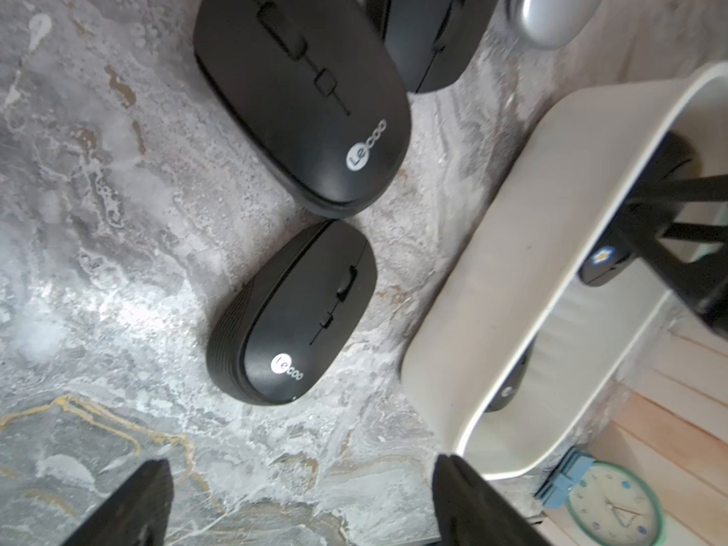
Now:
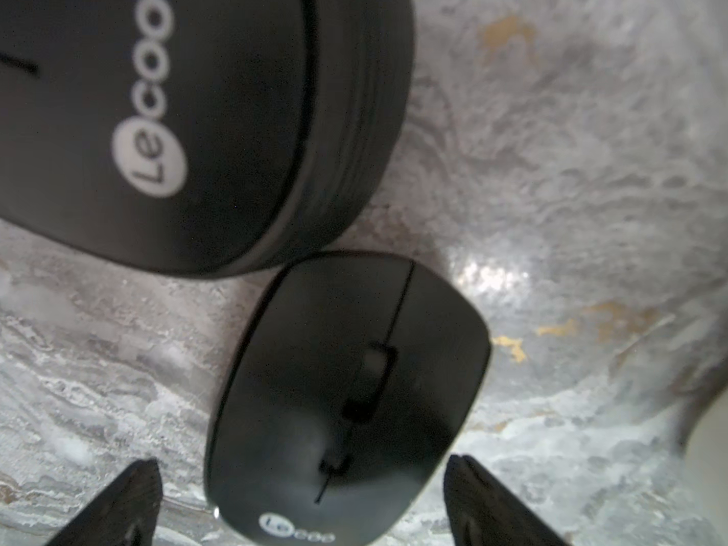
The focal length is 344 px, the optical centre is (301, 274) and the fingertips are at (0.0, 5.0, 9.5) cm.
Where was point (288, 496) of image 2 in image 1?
[296, 340]
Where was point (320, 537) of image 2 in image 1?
[297, 374]
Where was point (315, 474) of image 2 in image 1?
[315, 326]
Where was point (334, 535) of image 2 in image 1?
[303, 374]
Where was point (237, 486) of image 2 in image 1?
[269, 334]
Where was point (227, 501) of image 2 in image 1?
[257, 346]
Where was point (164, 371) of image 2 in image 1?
[199, 271]
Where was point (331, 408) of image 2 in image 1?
[332, 292]
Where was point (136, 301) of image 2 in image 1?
[218, 214]
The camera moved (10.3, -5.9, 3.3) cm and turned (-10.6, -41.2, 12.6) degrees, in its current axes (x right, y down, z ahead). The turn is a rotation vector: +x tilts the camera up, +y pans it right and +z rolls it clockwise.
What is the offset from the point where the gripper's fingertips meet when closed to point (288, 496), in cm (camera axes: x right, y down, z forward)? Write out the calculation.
Match in image 1: (296, 340)
Lens distortion: small
Corrected for the turn = (296, 340) rotated by (10.6, 41.2, -12.6) degrees = (602, 249)
Disparity in x = 602 − 288 = 314 px
Pixels from centre = 602 − 301 = 301 px
Depth = (focal length × move right − pixels from centre × move ahead) ÷ disparity = (344 × 10.3 − 301 × 3.3) ÷ 314 = (3543.2 − 993.3) ÷ 314 = 2549.9 ÷ 314 = 8.1 cm
Right of the camera ≈ -0.3 cm
Down from the camera ≈ 4.9 cm
From the fingertips = (right, down, depth) − fingertips = (-0.3, 4.9, 8.1) − (0.0, 5.0, 9.5) = (-0.3, -0.1, -1.4) cm
Between the fingers? yes
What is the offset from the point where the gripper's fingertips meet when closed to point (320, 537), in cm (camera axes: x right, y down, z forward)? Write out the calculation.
Match in image 1: (297, 374)
Lens distortion: small
Corrected for the turn = (297, 374) rotated by (10.6, 41.2, -12.6) degrees = (612, 291)
Disparity in x = 612 − 320 = 292 px
Pixels from centre = 612 − 301 = 311 px
Depth = (focal length × move right − pixels from centre × move ahead) ÷ disparity = (344 × 10.3 − 311 × 3.3) ÷ 292 = (3543.2 − 1026.3) ÷ 292 = 2516.9 ÷ 292 = 8.6 cm
Right of the camera ≈ 0.5 cm
Down from the camera ≈ 6.2 cm
From the fingertips = (right, down, depth) − fingertips = (0.5, 6.2, 8.6) − (0.0, 5.0, 9.5) = (0.5, 1.2, -0.9) cm
Between the fingers? yes
